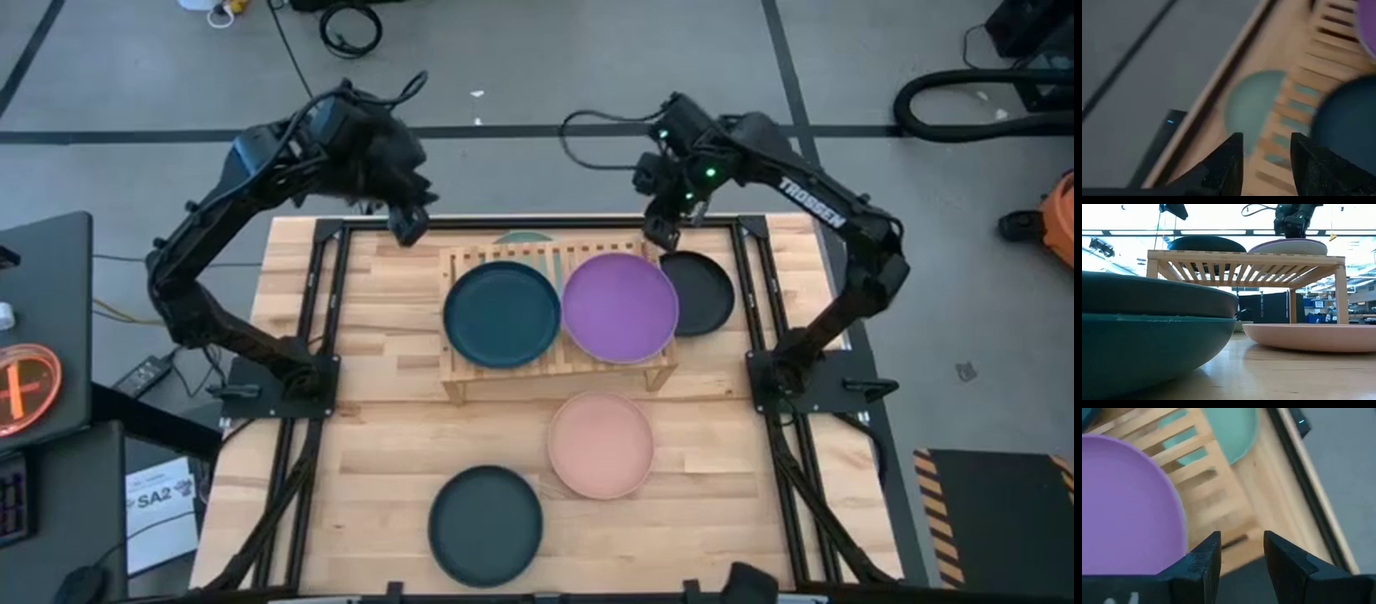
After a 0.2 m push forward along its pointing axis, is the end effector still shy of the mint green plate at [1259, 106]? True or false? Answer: true
